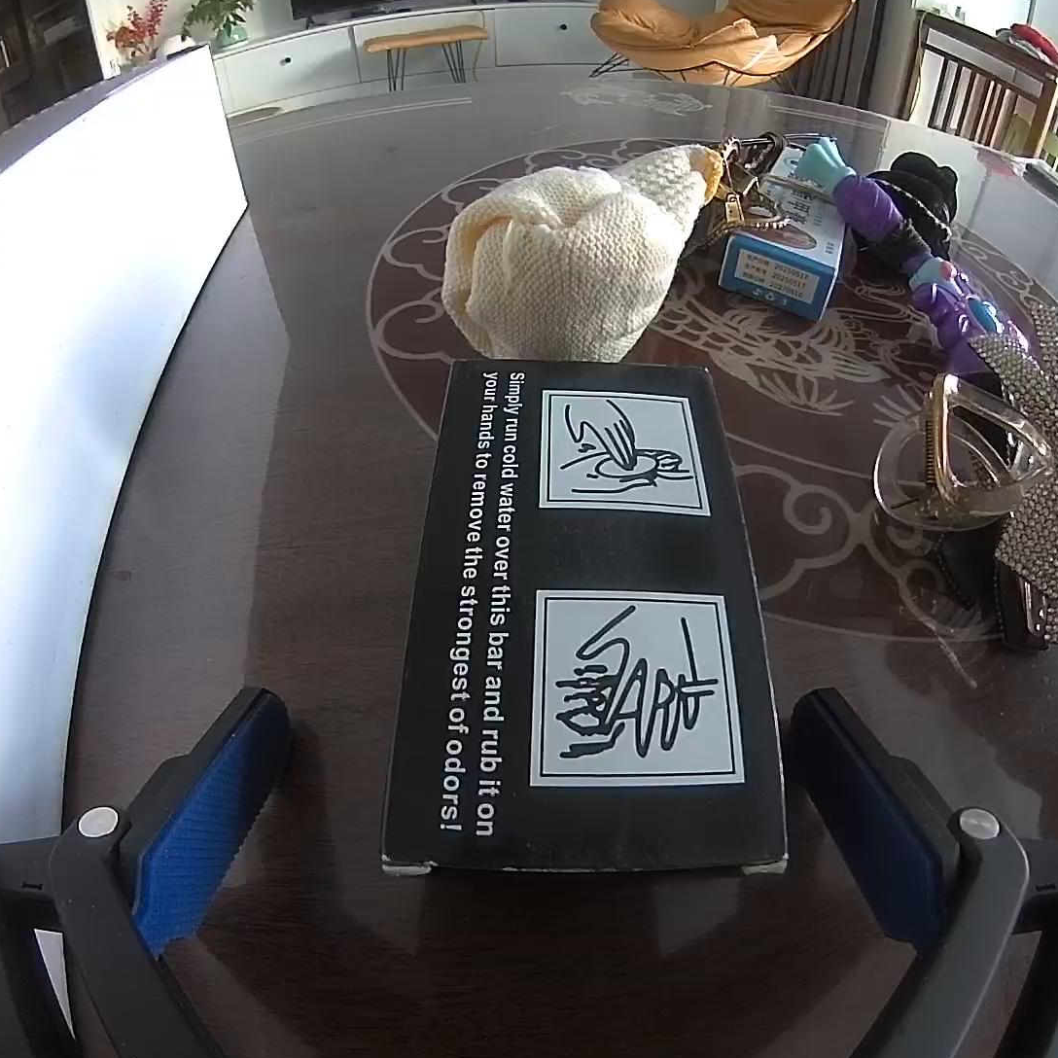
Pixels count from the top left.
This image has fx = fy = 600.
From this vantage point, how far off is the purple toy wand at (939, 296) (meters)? 0.178 m
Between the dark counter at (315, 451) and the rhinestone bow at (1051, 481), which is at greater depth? The dark counter
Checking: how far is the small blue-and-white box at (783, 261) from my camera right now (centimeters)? 18.9 cm
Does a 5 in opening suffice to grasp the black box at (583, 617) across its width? Yep
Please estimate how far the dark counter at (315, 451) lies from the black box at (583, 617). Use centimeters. 10.3 cm
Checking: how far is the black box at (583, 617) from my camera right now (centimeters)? 10.3 cm
